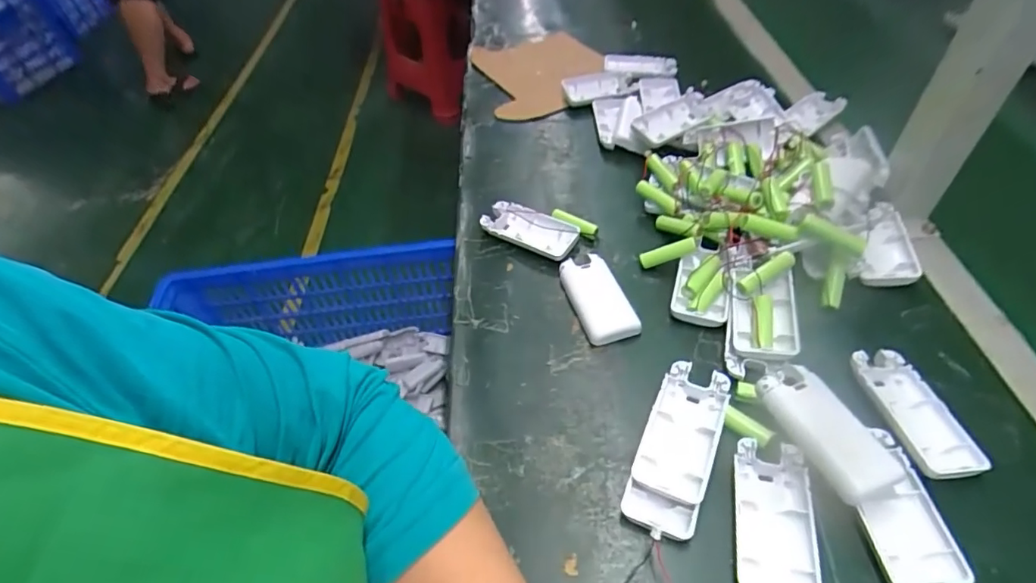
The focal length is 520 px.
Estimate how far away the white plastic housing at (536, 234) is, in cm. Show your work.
Endpoints: (484, 214), (572, 249)
Actual span ≈ 9.1 cm
Apparent span = √((572 - 484)² + (249 - 214)²) = 95 px
Depth = focal length · actual span / apparent span = 520 · 9.1 / 95 = 49.8 cm
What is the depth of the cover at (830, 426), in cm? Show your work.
Endpoints: (767, 366), (886, 495)
Actual span ≈ 11.7 cm
Apparent span = √((886 - 767)² + (495 - 366)²) = 176 px
Depth = focal length · actual span / apparent span = 520 · 11.7 / 176 = 34.6 cm
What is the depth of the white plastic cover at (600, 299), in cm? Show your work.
Endpoints: (578, 254), (621, 340)
Actual span ≈ 8.2 cm
Apparent span = √((621 - 578)² + (340 - 254)²) = 96 px
Depth = focal length · actual span / apparent span = 520 · 8.2 / 96 = 44.4 cm
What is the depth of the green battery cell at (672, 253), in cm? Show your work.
Endpoints: (639, 262), (699, 241)
Actual span ≈ 5.5 cm
Apparent span = √((699 - 639)² + (262 - 241)²) = 64 px
Depth = focal length · actual span / apparent span = 520 · 5.5 / 64 = 44.7 cm
